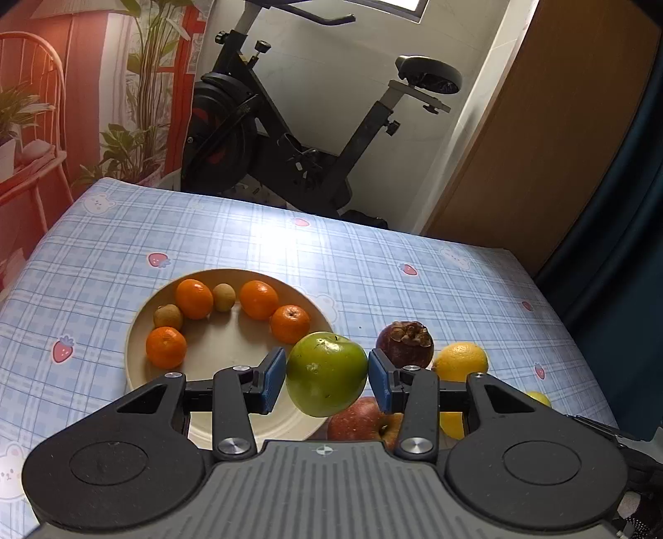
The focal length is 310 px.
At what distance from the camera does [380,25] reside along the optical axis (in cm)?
86.0

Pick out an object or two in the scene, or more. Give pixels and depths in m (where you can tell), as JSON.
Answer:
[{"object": "green apple", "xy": [326, 373], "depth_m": 0.134}, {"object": "dark curtain", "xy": [620, 248]}, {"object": "exercise bike", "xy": [276, 126], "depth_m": 0.956}, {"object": "cream plate", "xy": [136, 344], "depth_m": 0.230}]

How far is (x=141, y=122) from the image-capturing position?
2.343ft

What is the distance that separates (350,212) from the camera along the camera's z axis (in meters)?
1.370

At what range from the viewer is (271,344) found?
0.949 feet

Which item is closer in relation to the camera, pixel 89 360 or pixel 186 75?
pixel 89 360

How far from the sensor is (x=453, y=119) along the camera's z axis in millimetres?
1002

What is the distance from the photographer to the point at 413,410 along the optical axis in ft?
0.244

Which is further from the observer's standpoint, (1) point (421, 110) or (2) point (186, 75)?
(1) point (421, 110)

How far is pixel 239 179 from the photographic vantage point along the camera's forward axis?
1.165 m

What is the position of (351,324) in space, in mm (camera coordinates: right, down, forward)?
(30, 49, 347)

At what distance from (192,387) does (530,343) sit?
50.6 centimetres

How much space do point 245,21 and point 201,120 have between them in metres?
0.416

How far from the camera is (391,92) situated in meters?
0.793

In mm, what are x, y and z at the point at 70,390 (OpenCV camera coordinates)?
(-223, 96, 190)

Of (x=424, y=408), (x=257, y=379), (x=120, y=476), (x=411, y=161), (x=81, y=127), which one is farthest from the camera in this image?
(x=411, y=161)

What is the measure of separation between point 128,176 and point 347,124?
0.864m

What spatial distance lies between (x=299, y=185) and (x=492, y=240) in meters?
0.693
